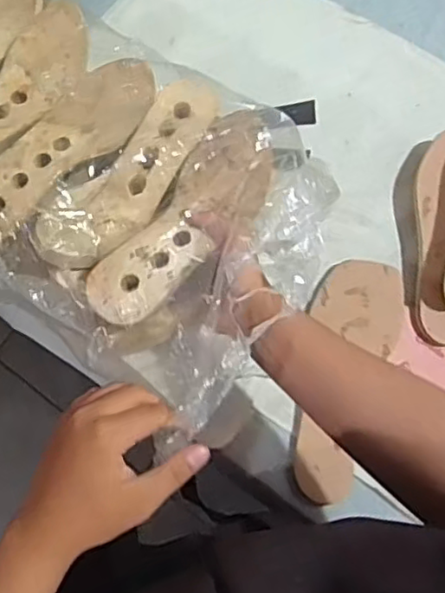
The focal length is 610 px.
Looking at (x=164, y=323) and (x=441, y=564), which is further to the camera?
(x=164, y=323)

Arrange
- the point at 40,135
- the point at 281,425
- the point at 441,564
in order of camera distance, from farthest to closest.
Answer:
the point at 281,425
the point at 40,135
the point at 441,564

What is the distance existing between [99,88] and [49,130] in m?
0.063

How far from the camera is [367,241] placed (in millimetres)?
707

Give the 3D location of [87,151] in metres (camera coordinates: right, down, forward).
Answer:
(-0.130, -0.141, 0.563)

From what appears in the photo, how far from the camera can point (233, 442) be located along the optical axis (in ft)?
1.982

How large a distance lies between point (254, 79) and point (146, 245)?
324mm

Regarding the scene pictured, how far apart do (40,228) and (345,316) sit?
0.317 m

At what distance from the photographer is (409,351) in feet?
2.149

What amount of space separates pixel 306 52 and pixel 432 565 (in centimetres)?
60.2

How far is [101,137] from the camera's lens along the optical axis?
56.5 cm

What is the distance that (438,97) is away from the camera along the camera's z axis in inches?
29.89

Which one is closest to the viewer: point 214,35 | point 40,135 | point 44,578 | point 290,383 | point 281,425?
point 44,578

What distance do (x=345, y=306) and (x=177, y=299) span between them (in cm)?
17.5

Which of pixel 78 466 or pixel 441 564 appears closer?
pixel 441 564

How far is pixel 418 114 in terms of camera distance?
29.39 inches

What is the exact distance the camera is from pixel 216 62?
2.399 ft

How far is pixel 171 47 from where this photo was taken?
725 mm

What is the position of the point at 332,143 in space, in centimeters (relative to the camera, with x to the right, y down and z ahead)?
(12.4, -18.3, 73.2)

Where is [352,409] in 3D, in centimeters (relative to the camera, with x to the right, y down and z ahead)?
(8.4, 7.2, 46.0)

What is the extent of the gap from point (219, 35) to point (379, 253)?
0.326 m

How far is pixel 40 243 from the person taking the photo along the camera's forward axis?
50.1cm

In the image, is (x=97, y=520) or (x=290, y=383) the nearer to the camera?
(x=97, y=520)
